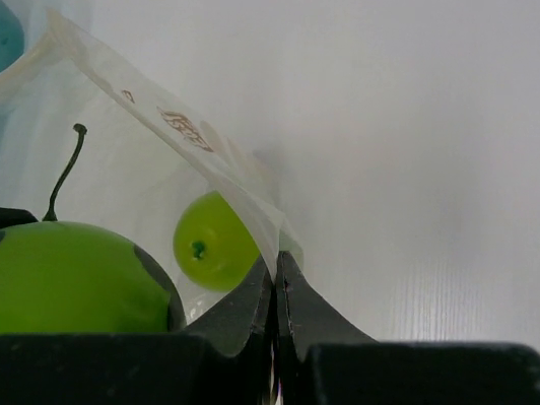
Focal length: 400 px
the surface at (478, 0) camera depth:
362 mm.
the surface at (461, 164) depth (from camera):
334 mm.
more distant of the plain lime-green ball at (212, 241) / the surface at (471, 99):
The surface at (471, 99).
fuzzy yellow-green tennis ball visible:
0.
